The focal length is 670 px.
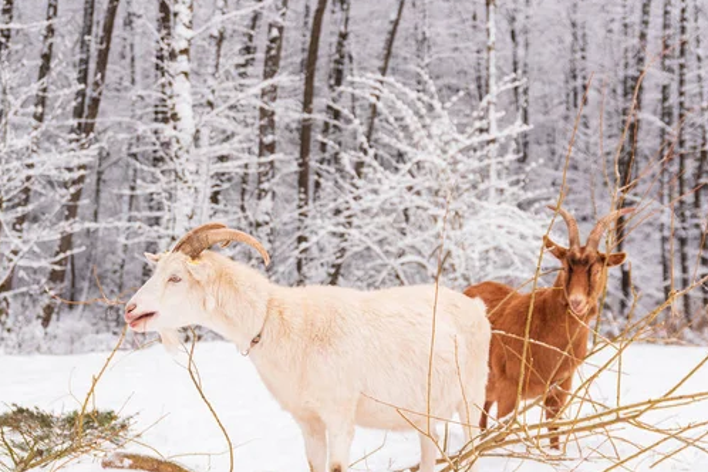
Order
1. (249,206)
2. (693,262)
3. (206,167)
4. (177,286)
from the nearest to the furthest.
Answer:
(177,286) → (206,167) → (249,206) → (693,262)

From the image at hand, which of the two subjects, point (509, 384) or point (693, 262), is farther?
point (693, 262)

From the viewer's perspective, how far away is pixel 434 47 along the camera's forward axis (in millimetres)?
22480

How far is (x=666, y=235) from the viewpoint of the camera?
1774 centimetres

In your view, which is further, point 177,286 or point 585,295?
point 585,295

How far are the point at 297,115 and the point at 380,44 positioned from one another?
9.88 metres

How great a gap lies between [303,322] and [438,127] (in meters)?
6.85

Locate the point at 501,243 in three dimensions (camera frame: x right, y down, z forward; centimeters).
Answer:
(206, 11, 938)

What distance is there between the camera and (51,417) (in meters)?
4.61

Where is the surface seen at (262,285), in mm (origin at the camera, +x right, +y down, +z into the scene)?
(-493, 265, 3644)

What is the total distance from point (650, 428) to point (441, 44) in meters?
21.7

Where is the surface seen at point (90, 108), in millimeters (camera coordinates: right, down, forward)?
(-5614, -2709, 14561)

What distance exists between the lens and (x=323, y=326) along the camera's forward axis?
11.5ft

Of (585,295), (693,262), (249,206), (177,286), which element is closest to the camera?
(177,286)

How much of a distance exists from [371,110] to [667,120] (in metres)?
7.79

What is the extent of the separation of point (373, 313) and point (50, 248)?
22231 mm

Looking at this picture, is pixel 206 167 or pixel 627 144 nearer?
pixel 206 167

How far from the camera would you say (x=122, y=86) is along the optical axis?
71.9 feet

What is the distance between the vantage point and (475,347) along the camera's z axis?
156 inches

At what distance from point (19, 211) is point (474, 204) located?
742cm

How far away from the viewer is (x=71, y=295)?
22.2 metres

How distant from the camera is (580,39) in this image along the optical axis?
20.9 m

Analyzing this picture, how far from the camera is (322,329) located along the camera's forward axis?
348 cm
